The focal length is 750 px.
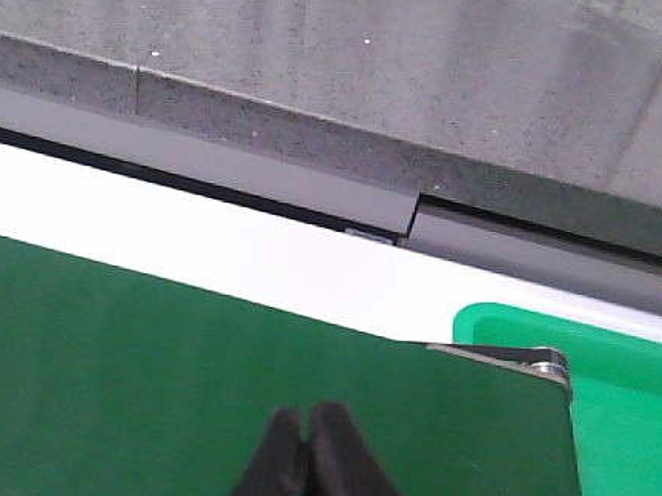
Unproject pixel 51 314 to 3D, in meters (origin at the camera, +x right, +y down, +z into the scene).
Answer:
(-0.136, 0.032, 0.366)

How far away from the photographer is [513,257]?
1.958 ft

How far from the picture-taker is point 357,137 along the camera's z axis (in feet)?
1.778

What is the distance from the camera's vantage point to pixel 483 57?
0.700 m

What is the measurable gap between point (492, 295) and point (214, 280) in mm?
210

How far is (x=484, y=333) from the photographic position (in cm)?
49.9

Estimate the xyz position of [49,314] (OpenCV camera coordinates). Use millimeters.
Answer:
(-137, 32, 365)

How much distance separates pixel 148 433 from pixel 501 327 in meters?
0.265

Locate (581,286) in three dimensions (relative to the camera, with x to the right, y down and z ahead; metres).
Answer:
(0.196, 0.030, 0.601)

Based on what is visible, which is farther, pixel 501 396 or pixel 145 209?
pixel 145 209

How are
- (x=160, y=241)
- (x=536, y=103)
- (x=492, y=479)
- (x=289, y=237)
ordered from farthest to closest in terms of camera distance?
(x=536, y=103) → (x=289, y=237) → (x=160, y=241) → (x=492, y=479)

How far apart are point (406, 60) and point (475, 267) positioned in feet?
0.622

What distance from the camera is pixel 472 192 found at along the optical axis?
21.80 inches

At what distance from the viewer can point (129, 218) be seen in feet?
1.805

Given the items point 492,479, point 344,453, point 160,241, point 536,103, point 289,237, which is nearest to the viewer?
point 344,453

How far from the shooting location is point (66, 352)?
34.9 cm

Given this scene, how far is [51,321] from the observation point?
362mm

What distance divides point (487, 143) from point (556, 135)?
0.231 feet

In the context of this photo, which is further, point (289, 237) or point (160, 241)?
point (289, 237)

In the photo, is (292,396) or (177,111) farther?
(177,111)

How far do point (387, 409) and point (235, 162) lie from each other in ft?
0.904

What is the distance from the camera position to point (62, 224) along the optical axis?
0.528m

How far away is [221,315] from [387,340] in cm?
8.9
